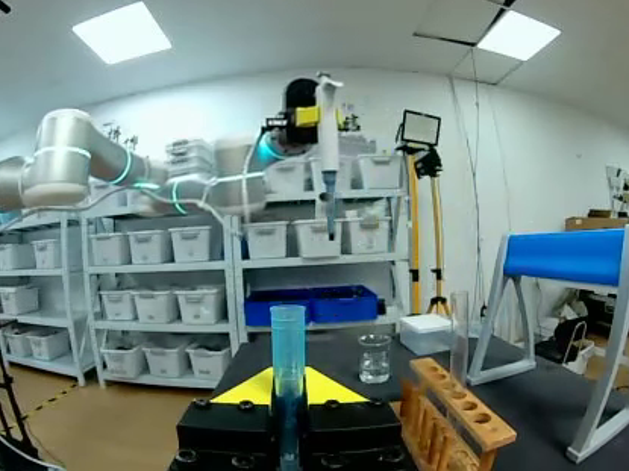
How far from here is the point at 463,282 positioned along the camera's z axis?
257.3cm

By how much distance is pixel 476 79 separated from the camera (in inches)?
104.60

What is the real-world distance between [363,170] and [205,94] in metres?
1.623

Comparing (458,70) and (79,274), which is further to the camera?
(458,70)

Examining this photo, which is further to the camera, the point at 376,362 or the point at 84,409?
the point at 84,409

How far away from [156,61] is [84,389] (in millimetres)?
2725

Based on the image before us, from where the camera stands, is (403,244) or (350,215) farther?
(403,244)

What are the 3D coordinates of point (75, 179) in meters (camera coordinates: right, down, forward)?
(-0.436, -0.112, 0.462)

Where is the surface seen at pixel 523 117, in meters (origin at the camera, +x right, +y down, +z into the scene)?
(2.258, -1.292, 2.731)

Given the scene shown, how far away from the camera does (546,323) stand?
2263 millimetres

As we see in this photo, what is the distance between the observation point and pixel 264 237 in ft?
6.710

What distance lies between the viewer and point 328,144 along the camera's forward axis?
1.312 feet

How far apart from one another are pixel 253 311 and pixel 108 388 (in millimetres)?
1395

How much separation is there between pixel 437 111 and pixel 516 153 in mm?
948

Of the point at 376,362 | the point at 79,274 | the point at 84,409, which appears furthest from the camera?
the point at 79,274

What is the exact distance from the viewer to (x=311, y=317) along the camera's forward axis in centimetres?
195.8

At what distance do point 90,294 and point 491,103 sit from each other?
402.0cm

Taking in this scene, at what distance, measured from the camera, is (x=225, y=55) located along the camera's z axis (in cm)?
227.1

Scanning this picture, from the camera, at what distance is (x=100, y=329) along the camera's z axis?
2.132m

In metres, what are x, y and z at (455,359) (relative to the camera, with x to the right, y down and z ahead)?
(0.158, 0.134, 0.309)

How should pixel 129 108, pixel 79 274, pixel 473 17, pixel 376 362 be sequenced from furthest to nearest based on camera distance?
1. pixel 129 108
2. pixel 79 274
3. pixel 473 17
4. pixel 376 362

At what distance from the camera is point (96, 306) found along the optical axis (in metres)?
2.220

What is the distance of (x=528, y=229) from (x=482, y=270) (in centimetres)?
71.0
